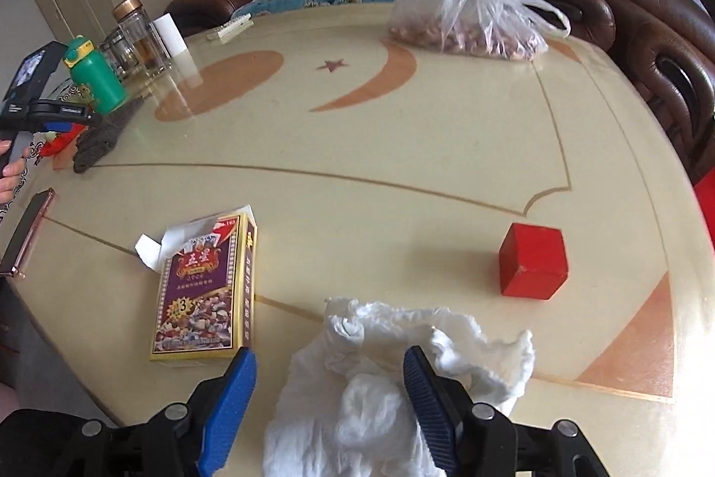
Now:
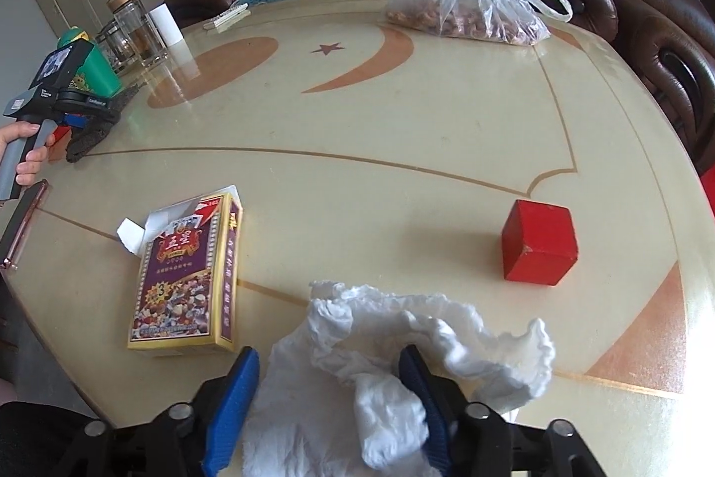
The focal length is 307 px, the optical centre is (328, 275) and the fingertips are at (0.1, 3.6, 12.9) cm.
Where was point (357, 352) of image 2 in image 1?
[367, 357]
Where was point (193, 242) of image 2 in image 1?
[212, 260]
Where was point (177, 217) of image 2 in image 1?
[194, 235]
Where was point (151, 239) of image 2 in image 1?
[170, 255]
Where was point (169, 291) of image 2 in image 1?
[191, 306]
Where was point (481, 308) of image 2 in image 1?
[480, 319]
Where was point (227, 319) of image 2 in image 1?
[248, 333]
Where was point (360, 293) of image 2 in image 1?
[373, 309]
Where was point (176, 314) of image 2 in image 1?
[199, 329]
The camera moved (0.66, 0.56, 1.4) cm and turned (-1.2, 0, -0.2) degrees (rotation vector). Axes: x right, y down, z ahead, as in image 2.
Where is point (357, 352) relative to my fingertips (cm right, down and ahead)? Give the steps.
Match in image 1: (367, 357)
Lens distortion: too large to triangulate
Depth ≈ 10.7 cm
Right of the camera = (x − centre x) × depth ÷ focal length = (357 − 328) × 10.7 ÷ 307 = 1.0 cm
Down from the camera = (y − centre y) × depth ÷ focal length = (352 − 275) × 10.7 ÷ 307 = 2.7 cm
From the fingertips = (right, down, depth) − fingertips = (1.0, 2.7, 10.7) − (0.1, 3.6, 12.9) = (0.9, -0.9, -2.2) cm
Between the fingers? maybe
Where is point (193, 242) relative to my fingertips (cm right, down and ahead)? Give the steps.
Match in image 1: (212, 260)
Lens distortion: too large to triangulate
Depth ≈ 15.3 cm
Right of the camera ≈ -7.3 cm
Down from the camera ≈ -1.7 cm
From the fingertips = (right, down, depth) − fingertips = (-7.3, -1.7, 15.3) − (0.1, 3.6, 12.9) = (-7.4, -5.3, 2.4) cm
Between the fingers? no
